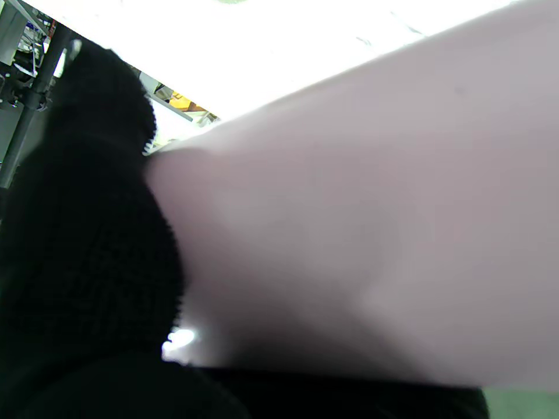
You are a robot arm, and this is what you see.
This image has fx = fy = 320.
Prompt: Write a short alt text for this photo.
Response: Close-up of a pale pinkish surface beside a dark shape

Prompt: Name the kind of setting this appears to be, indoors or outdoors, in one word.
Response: Indoors

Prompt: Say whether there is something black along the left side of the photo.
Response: Yes, a large black shape fills much of the left side.

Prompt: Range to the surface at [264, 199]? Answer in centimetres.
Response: Maybe 6.0 cm.

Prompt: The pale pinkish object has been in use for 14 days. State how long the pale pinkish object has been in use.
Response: The pale pinkish object has been in use for 14 days.

